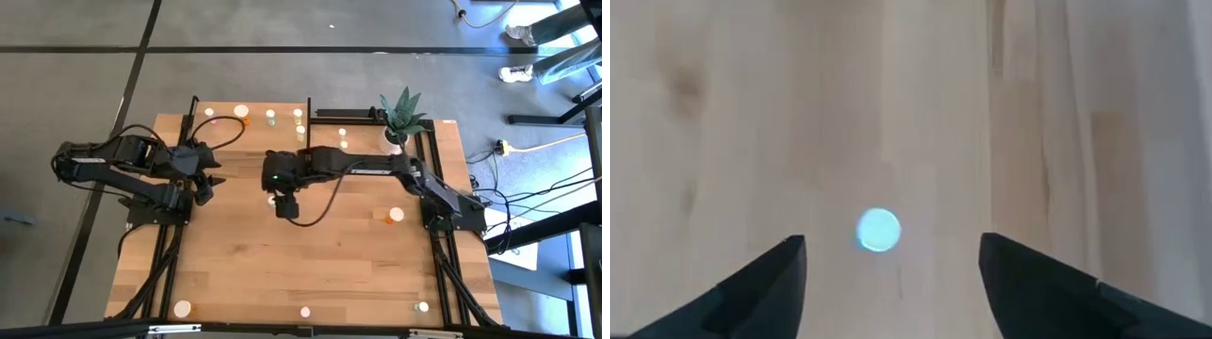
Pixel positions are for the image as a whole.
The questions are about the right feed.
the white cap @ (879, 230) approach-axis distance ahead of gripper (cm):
12
